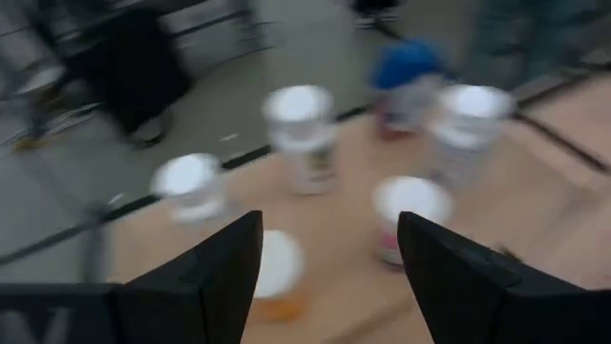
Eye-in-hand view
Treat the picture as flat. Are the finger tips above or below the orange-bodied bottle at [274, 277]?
The finger tips appear above the orange-bodied bottle at [274, 277] in the picture.

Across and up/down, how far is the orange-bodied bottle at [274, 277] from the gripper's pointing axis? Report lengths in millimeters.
Move 30 millimeters left and 66 millimeters down.

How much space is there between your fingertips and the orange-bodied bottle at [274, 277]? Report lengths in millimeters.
I'd put it at 91 millimeters.

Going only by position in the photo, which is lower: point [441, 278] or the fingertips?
Point [441, 278] is lower in the photo.

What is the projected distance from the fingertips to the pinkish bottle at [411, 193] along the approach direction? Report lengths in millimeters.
84 millimeters.

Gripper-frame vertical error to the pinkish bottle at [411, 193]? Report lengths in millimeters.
Shift 23 millimeters down.

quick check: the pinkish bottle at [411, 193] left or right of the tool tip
From what I can see, right.

